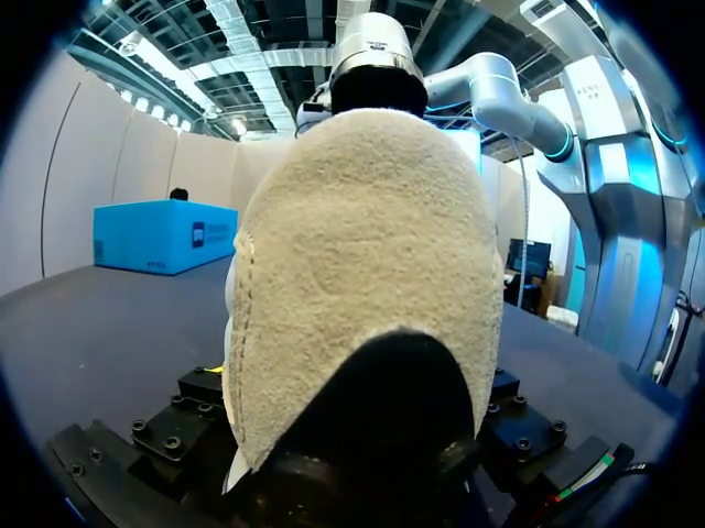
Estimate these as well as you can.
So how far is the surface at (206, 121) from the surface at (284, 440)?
605.8 centimeters
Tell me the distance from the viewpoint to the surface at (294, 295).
5.1 centimeters
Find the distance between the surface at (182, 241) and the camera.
36.3 centimeters
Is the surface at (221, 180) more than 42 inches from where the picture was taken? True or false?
True
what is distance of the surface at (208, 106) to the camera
345.3 centimeters
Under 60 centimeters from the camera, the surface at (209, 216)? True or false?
True
